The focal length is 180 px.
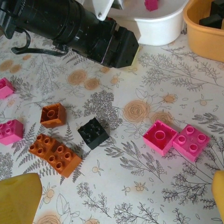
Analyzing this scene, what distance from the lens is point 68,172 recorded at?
0.813 ft

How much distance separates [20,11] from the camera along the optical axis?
0.187 metres

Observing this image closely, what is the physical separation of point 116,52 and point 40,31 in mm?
111

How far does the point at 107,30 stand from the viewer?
0.835 feet

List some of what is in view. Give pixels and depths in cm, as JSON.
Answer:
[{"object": "flowered table", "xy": [198, 84], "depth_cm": 27.2}, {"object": "white tray", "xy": [160, 28], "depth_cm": 29.9}, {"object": "black brick", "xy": [92, 132], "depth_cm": 25.7}, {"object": "tablecloth", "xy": [175, 74], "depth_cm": 29.4}]

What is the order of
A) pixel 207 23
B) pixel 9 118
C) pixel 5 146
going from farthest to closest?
1. pixel 9 118
2. pixel 5 146
3. pixel 207 23

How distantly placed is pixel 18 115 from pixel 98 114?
0.521 ft

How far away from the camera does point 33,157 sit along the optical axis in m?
0.287

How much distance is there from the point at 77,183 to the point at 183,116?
171 millimetres

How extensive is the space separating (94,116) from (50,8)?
15.7 cm

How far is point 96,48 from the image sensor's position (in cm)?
26.5

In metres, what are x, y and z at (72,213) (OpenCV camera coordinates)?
(-0.049, 0.124, 0.225)

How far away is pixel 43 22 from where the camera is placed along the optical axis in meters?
0.203

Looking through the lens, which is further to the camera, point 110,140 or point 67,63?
point 67,63

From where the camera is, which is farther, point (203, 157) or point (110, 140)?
point (110, 140)

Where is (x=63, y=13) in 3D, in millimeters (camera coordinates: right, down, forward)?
(-56, -113, 212)

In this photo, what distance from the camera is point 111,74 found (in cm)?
33.6

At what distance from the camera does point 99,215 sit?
0.214 m
